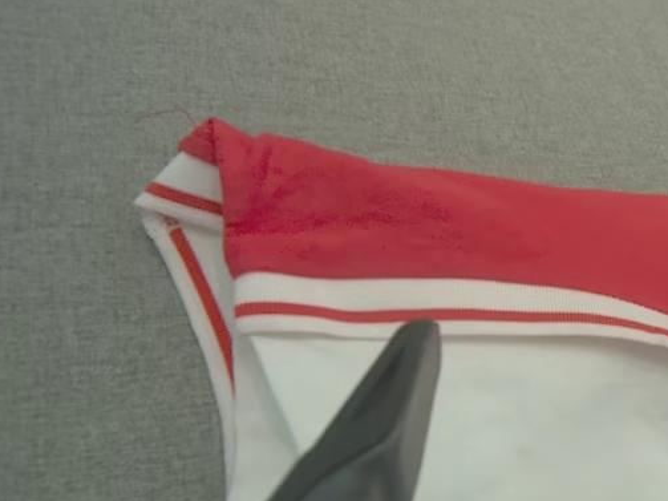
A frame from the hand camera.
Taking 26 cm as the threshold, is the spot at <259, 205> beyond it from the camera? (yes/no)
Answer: no
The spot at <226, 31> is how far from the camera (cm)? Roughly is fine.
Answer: The spot at <226, 31> sits about 27 cm away.
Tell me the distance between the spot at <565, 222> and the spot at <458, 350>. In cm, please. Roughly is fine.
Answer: That's roughly 6 cm.
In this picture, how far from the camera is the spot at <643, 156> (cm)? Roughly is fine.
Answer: The spot at <643, 156> sits about 26 cm away.
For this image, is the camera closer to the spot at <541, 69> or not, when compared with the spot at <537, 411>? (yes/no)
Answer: no
